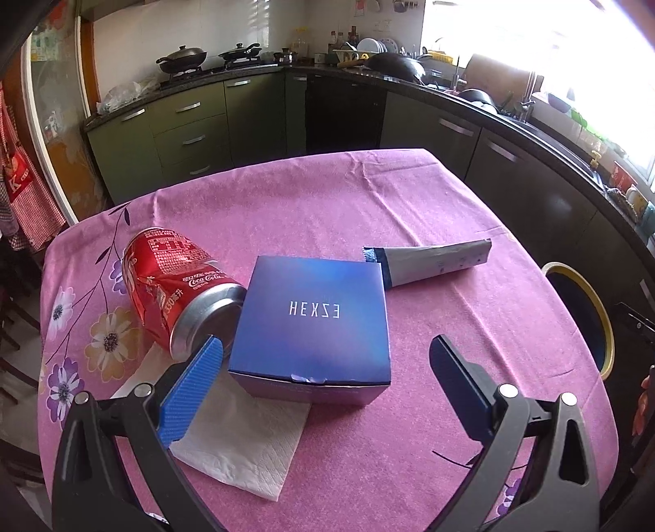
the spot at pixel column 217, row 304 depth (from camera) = 12.5 cm
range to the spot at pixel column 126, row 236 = 22.6 cm
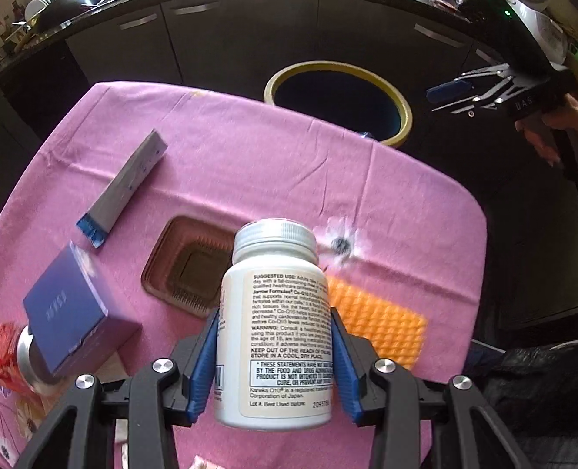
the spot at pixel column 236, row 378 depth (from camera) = 8.0 cm
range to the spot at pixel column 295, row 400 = 7.7 cm
